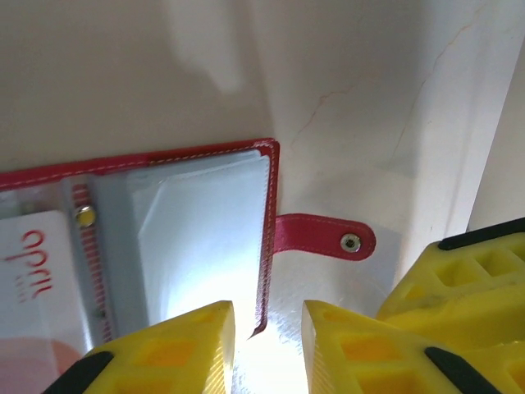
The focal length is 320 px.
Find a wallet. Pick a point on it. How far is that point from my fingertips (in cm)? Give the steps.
Where the fingertips would meet: at (268, 316), depth ~ 9.4 cm
Wallet: at (175, 231), depth ~ 10.9 cm
Forward = object depth - fingertip depth = 10.9 - 9.4 = 1.5 cm
Right of the fingertips ~ -3.1 cm
Down from the fingertips ~ -2.3 cm
Total distance = sqrt(forward**2 + right**2 + down**2) = sqrt(1.5**2 + (-3.1)**2 + (-2.3)**2) = 4.1 cm
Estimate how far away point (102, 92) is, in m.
0.090
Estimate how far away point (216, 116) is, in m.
0.119
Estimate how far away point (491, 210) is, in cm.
53.2
